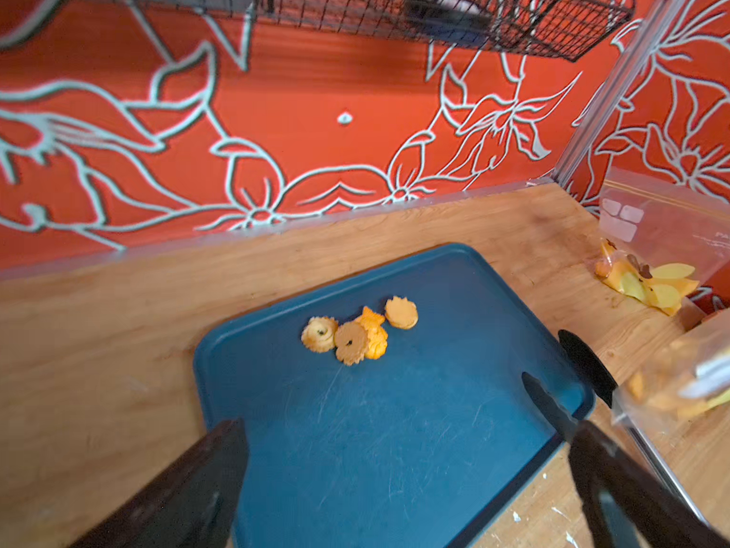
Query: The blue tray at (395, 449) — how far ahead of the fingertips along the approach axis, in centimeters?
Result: Ignoring sideways offset, the blue tray at (395, 449) is ahead of the fingertips along the gripper's pointing direction by 12.5 centimeters.
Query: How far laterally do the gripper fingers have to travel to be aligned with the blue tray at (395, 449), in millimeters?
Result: To line the gripper up with the blue tray at (395, 449), it needs to move 12 millimeters to the left.
